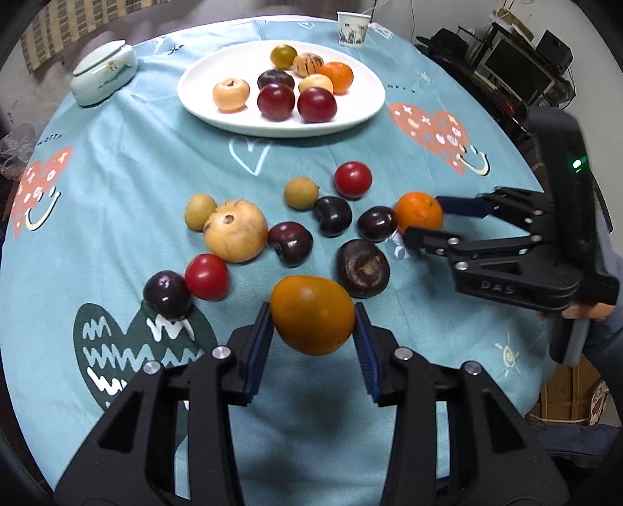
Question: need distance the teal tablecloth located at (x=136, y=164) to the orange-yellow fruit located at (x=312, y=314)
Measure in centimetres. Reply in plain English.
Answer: It comes to 22.6 centimeters.

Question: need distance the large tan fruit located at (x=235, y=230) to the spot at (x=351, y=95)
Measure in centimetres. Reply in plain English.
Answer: It comes to 24.1 centimeters.

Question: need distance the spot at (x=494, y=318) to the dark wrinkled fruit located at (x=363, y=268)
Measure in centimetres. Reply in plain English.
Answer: It comes to 15.9 centimeters.

